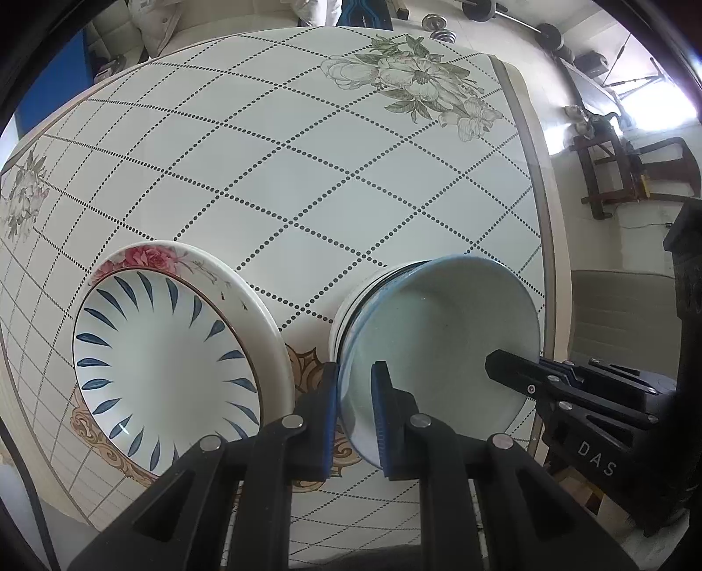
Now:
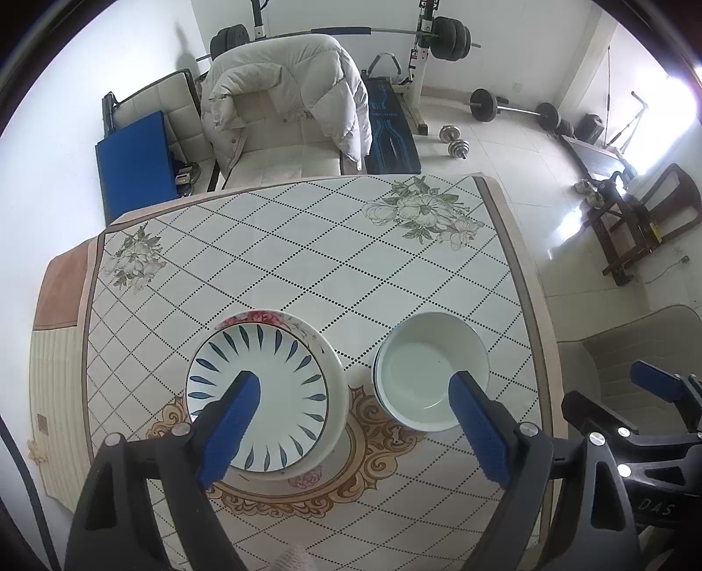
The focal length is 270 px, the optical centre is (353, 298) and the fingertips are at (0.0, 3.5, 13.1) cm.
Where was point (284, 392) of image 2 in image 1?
[197, 374]
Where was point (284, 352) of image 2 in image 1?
[185, 312]
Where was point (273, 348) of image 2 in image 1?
[170, 307]
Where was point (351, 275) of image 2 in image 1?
[295, 162]
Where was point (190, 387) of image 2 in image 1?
[79, 376]
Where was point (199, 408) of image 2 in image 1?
[102, 400]
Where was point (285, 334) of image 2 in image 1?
[180, 285]
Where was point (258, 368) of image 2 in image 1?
[156, 337]
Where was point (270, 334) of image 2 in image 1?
[160, 287]
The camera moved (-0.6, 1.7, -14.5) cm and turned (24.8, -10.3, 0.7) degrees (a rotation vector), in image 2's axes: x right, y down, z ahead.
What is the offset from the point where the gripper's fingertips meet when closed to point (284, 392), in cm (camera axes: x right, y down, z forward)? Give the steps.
Same point in image 1: (197, 374)
Lens distortion: large, but it mostly cancels out here
Without the rotation = (197, 374) rotated by (-24.8, 10.3, -0.7) degrees = (229, 515)
Shift in y = 515 − 392 = 123 px
Pixels from centre = 515 − 298 = 217 px
Depth = (focal length × move down − pixels from centre × move ahead) / shift = (270 × 1.7 − 217 × (-14.5)) / 123 = (459 − (-3146.5)) / 123 = 3605.5 / 123 = 29.3 cm
Right of the camera ≈ -7.9 cm
Down from the camera ≈ 10.9 cm
Offset = (right, down, depth) − fingertips = (-7.9, 10.9, 29.3) − (0.0, 3.5, 13.1) = (-7.9, 7.4, 16.2) cm
Would closing now pinch that exact spot? no
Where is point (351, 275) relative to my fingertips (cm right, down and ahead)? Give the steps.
Same point in image 1: (295, 162)
Lens distortion: too large to triangulate
Depth ≈ 36.8 cm
Right of the camera = (x − centre x) × depth / focal length = (351 − 353) × 36.8 / 270 = -0.3 cm
Down from the camera = (y − centre y) × depth / focal length = (275 − 298) × 36.8 / 270 = -3.1 cm
Offset = (right, down, depth) − fingertips = (-0.3, -3.1, 36.8) − (0.0, 3.5, 13.1) = (-0.3, -6.6, 23.7) cm
Would closing now pinch that exact spot? no
